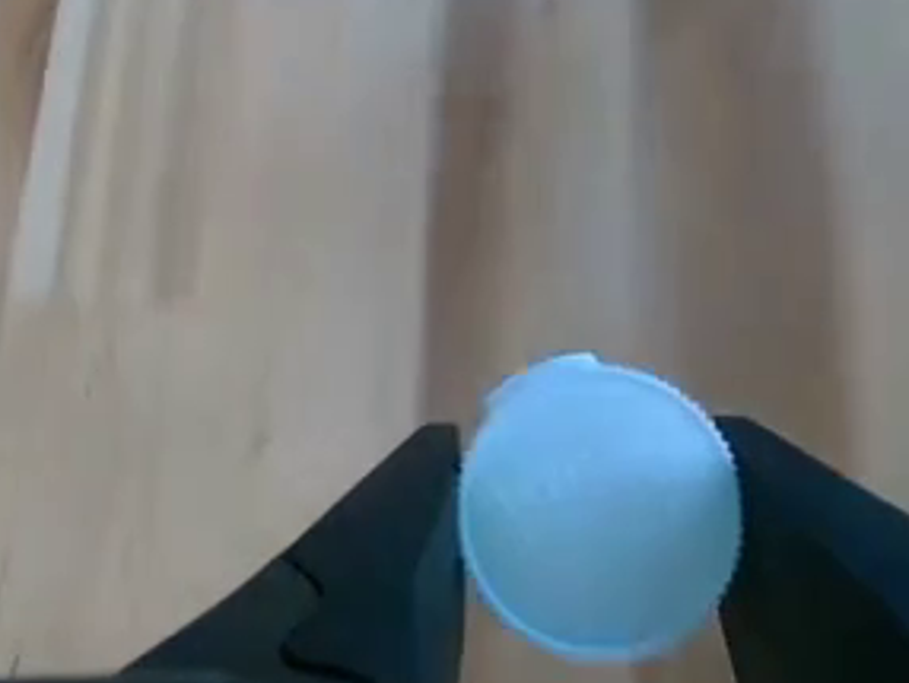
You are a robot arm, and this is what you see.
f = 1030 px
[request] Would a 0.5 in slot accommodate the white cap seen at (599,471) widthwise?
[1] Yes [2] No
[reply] [2]
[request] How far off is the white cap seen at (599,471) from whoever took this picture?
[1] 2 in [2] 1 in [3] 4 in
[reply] [3]
